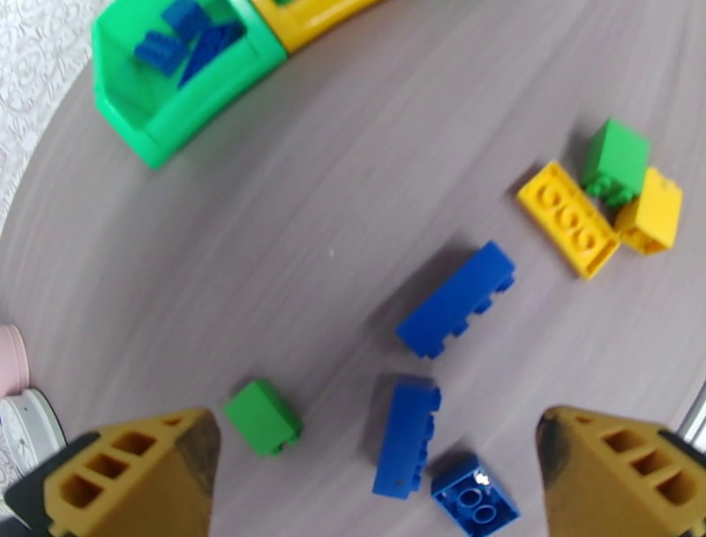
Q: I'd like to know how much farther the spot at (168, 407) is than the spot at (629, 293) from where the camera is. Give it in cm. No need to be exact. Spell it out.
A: Four centimetres
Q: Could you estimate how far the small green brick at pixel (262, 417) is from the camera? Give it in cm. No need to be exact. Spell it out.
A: Nineteen centimetres
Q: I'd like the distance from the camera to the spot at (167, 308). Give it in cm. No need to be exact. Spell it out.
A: Twenty-three centimetres
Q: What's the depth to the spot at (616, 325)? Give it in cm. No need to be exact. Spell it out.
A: Eighteen centimetres
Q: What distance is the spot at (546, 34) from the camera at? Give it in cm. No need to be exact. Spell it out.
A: Twenty-one centimetres
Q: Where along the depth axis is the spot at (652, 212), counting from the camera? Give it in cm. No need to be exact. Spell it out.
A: Sixteen centimetres
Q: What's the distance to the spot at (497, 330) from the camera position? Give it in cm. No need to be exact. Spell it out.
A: Nineteen centimetres
